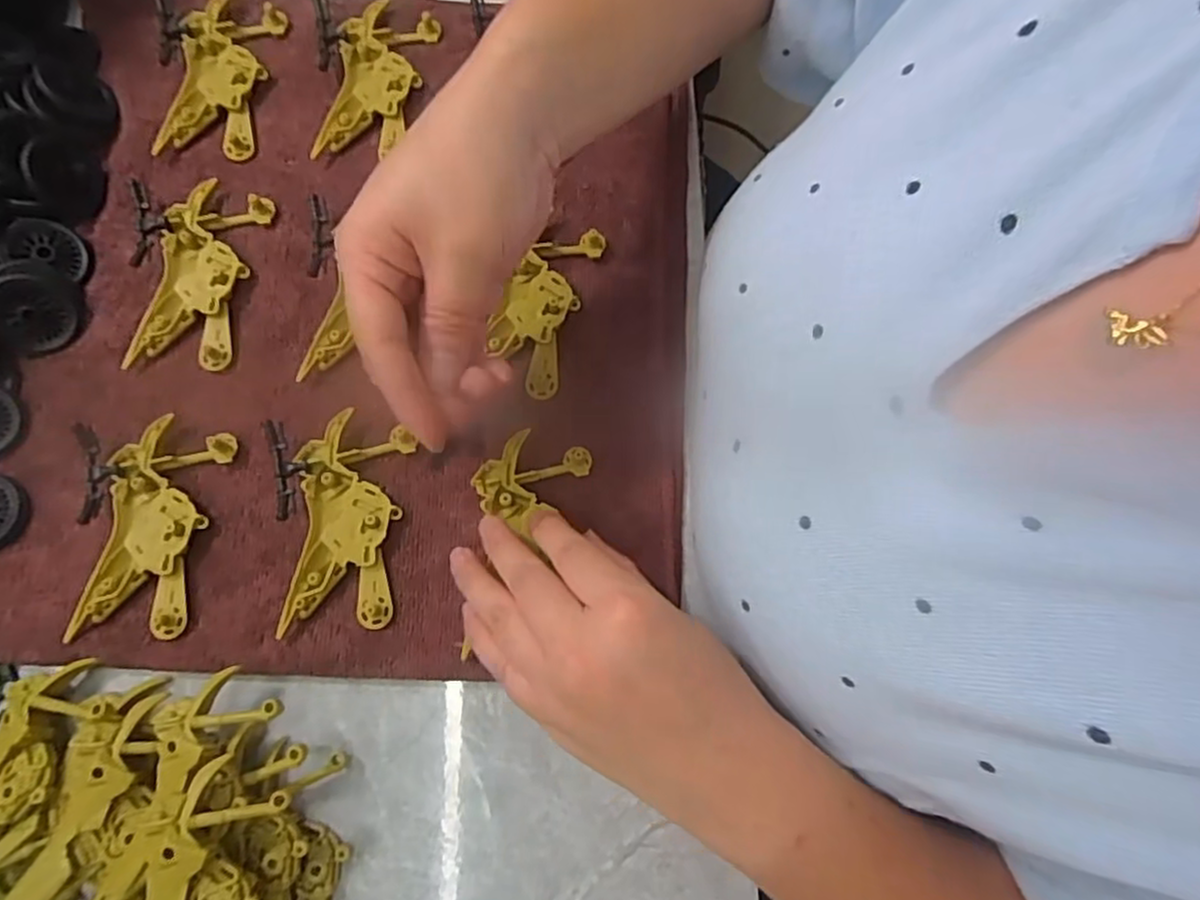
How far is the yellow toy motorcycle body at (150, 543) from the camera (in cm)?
31.6
